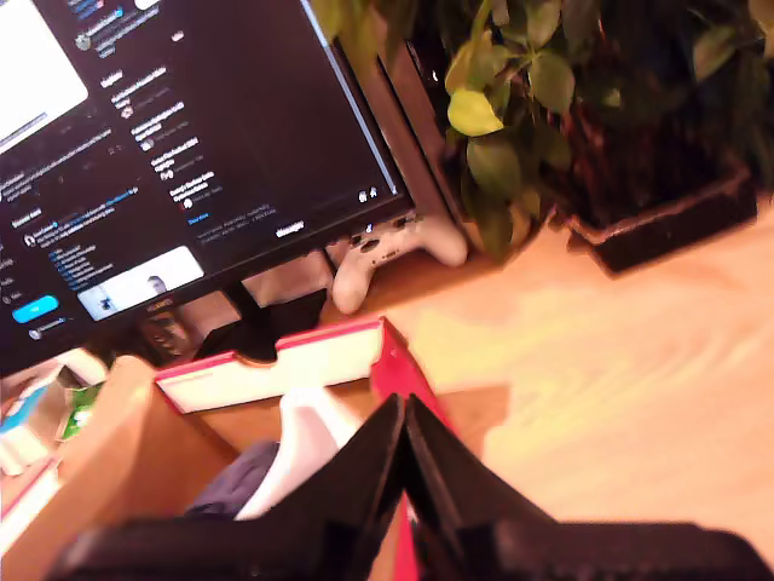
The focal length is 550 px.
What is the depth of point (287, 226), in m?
0.486
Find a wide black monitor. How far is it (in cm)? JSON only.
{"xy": [191, 144], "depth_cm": 46.7}
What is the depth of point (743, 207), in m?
0.407
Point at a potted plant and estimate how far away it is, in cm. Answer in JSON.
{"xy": [619, 114], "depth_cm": 40.1}
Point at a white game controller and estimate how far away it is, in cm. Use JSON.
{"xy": [406, 235], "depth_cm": 59.7}
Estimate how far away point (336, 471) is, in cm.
9.2
